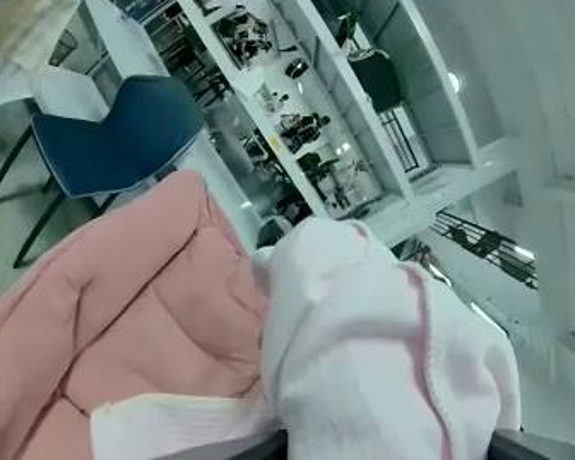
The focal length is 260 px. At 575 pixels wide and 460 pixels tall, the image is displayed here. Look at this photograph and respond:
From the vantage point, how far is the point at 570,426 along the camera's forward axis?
1.259 metres

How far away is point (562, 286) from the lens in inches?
62.57

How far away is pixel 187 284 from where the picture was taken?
1.820 ft

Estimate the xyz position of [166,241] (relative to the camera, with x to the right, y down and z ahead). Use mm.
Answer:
(-236, 15, 532)

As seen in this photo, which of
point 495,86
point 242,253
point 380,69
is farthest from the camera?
point 495,86

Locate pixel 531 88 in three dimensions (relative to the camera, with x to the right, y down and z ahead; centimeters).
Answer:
(159.3, -121.3, 132.7)

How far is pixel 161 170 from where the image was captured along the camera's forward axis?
3.574 ft

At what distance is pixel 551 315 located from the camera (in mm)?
1697

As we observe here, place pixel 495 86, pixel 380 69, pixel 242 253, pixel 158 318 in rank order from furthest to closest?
pixel 495 86, pixel 380 69, pixel 242 253, pixel 158 318

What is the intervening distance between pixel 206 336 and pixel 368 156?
1410 mm

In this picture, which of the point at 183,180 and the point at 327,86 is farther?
the point at 327,86

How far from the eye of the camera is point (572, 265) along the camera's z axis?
4.714 ft

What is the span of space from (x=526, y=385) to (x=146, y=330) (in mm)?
4405

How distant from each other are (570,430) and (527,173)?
3.402 meters

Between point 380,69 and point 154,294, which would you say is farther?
point 380,69

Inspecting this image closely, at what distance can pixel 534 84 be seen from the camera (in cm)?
129.9

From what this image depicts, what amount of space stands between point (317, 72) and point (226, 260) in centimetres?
145.1

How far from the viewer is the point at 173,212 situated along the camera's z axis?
0.533m

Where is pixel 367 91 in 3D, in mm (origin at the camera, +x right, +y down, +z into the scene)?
(311, -641, 1134)

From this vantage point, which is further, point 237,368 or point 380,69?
point 380,69

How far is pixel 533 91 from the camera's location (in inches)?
52.31

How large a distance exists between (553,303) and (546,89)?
2122 millimetres

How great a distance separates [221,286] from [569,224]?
260.6 centimetres
